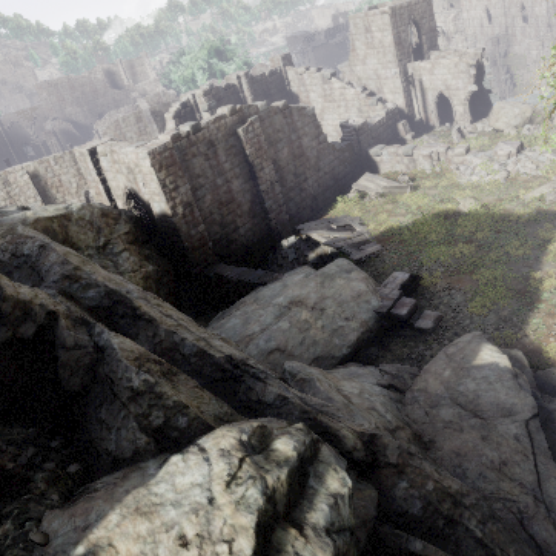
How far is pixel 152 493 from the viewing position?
19.5 feet

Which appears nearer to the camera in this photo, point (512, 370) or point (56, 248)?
point (512, 370)

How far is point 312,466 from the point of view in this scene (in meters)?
6.26

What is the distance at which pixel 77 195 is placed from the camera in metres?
40.8

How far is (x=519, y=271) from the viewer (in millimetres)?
16905

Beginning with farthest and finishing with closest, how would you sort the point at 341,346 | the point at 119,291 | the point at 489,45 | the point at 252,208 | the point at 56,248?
1. the point at 489,45
2. the point at 252,208
3. the point at 341,346
4. the point at 56,248
5. the point at 119,291

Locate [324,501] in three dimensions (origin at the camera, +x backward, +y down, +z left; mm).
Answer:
(-5687, 2330, -549)

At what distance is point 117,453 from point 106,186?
19.4 m

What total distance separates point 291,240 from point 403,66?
68.3 ft

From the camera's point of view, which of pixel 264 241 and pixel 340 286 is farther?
pixel 264 241

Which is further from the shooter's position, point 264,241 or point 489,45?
point 489,45

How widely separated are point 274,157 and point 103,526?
2189cm

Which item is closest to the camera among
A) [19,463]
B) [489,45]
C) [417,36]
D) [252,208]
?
[19,463]

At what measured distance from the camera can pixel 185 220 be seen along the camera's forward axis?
22122 millimetres

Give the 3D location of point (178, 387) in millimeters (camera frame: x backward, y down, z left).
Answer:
(-7651, 1489, 1350)

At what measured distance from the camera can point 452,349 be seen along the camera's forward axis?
13205mm

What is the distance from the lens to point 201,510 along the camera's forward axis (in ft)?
18.1

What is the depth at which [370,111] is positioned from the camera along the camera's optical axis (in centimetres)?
3456

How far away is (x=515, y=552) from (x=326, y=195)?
2401cm

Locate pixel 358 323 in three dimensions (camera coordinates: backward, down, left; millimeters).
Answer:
(-16491, 1408, -2735)

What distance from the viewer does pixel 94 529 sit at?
5.82m

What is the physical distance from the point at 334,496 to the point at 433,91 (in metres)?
36.4

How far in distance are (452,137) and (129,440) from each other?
30351 mm
